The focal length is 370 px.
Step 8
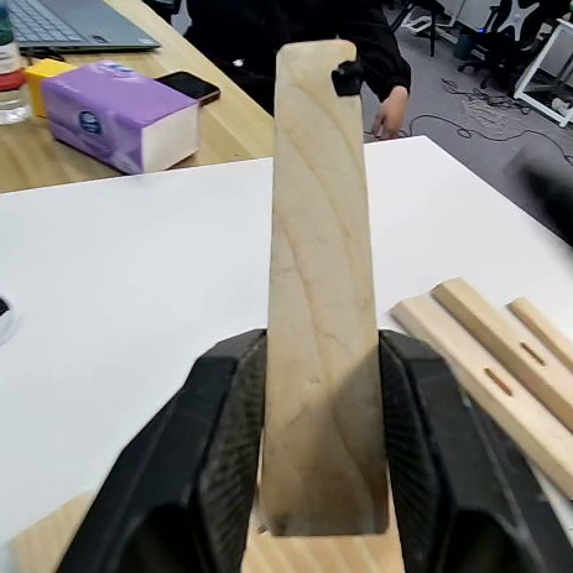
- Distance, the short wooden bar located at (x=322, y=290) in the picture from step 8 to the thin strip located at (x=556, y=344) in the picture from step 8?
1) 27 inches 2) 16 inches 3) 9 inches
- 2) 16 inches
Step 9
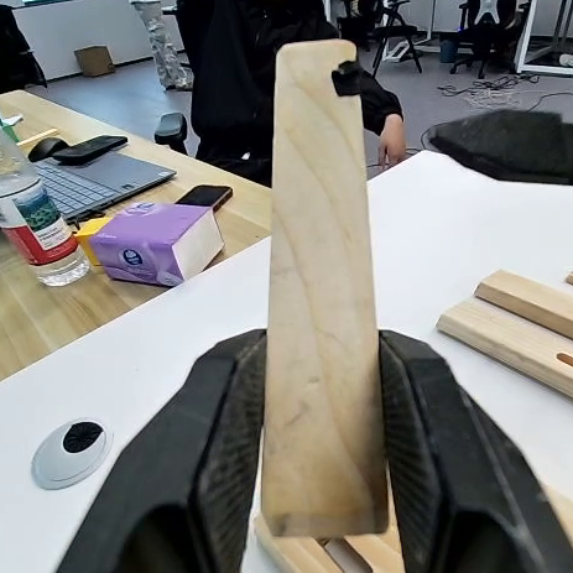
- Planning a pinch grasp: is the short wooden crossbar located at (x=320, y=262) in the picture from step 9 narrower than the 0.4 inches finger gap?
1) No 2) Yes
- 1) No
